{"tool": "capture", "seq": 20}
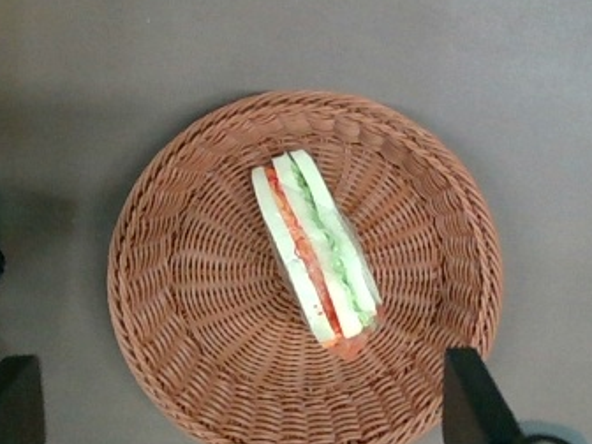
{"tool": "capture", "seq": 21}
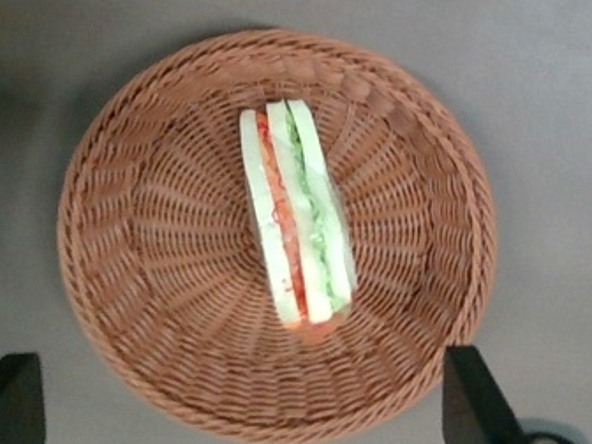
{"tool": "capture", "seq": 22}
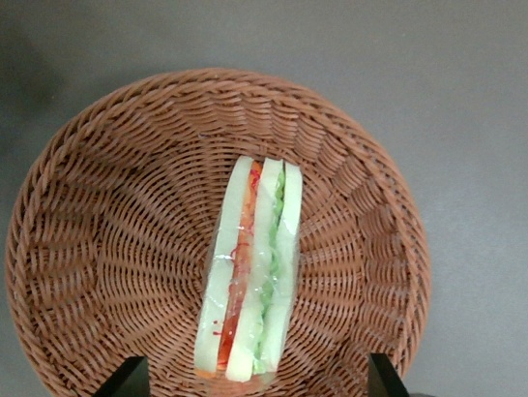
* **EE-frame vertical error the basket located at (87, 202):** Up: 5.8 cm
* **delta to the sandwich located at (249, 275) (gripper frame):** Left: 2.2 cm / up: 2.3 cm / forward: 5.0 cm
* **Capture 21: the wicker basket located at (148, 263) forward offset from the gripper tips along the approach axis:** 32.5 cm
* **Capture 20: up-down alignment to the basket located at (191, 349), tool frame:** Down: 18.4 cm
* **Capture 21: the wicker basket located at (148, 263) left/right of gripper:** Left
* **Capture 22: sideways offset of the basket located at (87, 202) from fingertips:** Left: 15.2 cm
